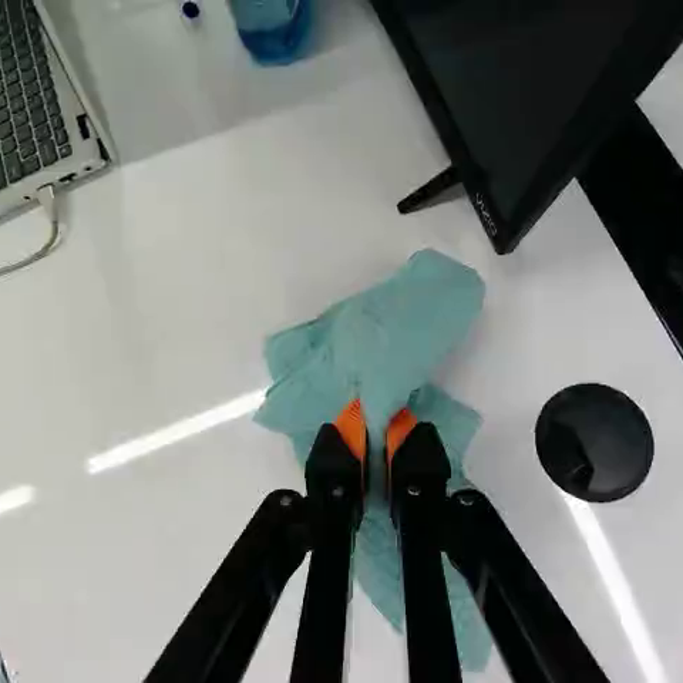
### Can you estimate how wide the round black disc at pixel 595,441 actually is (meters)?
~0.091 m.

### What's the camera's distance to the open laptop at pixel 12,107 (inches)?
~12.3 in.

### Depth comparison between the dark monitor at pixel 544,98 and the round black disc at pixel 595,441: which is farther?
The round black disc.

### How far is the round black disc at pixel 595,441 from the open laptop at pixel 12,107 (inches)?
~24.0 in.

